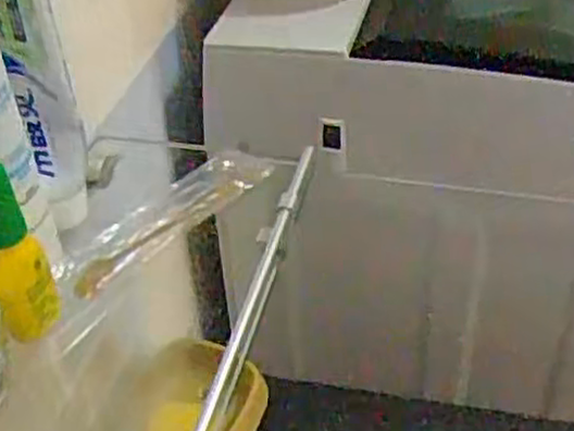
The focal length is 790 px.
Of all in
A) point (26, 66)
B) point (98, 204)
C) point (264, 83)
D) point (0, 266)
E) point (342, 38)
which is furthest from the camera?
point (342, 38)

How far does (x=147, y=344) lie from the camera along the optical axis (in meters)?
0.658

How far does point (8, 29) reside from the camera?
1.285ft

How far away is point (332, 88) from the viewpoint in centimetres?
62.9

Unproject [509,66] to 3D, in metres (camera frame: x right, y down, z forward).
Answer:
(0.170, -0.113, 0.603)

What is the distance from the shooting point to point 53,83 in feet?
1.362

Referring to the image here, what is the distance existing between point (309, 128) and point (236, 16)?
0.371ft

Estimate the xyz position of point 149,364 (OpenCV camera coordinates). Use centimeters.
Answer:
(-11.3, 12.2, 65.4)

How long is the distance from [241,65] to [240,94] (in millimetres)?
25

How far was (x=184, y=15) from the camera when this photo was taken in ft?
2.186

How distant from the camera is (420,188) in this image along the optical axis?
2.238ft

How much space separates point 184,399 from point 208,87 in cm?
25.7

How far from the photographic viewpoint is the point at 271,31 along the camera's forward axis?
0.675 m

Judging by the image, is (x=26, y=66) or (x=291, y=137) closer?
(x=26, y=66)

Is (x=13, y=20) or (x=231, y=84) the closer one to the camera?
(x=13, y=20)

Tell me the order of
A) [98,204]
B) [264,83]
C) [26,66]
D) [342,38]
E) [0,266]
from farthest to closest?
[342,38]
[264,83]
[98,204]
[26,66]
[0,266]

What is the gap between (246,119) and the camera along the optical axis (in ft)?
2.149

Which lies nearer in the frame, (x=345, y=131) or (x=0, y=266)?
(x=0, y=266)

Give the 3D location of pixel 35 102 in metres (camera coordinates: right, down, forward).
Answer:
(-0.132, -0.059, 0.418)

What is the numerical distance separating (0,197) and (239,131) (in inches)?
13.09

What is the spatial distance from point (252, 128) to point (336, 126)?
0.070m

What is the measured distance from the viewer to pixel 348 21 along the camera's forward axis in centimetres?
69.9

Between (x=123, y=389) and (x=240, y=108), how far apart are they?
0.246m
